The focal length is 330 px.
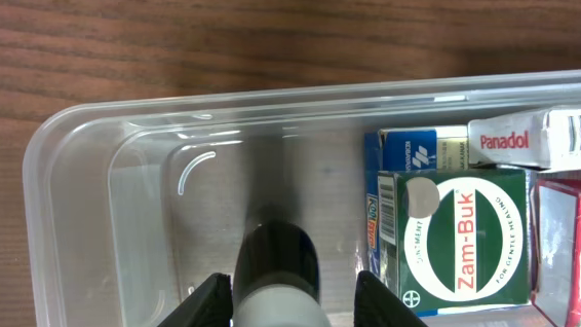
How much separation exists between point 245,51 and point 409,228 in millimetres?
129

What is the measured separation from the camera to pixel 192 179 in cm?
19.2

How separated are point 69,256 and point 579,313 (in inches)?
10.34

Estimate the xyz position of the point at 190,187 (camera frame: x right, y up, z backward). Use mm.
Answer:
(-58, -14, -192)

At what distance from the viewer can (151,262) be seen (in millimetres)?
191

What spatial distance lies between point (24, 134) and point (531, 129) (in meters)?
0.250

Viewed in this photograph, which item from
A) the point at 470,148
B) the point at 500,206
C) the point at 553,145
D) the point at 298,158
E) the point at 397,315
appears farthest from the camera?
the point at 298,158

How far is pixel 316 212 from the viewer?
0.652 feet

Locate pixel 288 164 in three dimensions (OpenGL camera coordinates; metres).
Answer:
(-0.001, 0.000, -0.196)

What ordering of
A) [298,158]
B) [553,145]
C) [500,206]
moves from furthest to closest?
[298,158] → [500,206] → [553,145]

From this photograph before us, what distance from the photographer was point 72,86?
184mm

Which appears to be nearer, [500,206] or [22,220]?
[500,206]

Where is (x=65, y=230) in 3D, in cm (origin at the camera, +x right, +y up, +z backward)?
(-12.9, -3.9, -18.6)

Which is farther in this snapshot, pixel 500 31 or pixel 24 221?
pixel 500 31

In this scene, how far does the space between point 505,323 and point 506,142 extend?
0.408 feet

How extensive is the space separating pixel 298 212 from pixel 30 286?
160 mm

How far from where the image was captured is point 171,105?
0.100 meters

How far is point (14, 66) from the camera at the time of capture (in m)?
0.181

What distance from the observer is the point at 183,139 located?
0.190 meters

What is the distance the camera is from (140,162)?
0.619 ft

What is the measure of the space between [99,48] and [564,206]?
25.0cm

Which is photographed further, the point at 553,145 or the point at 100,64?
the point at 100,64

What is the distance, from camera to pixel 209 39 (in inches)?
7.48
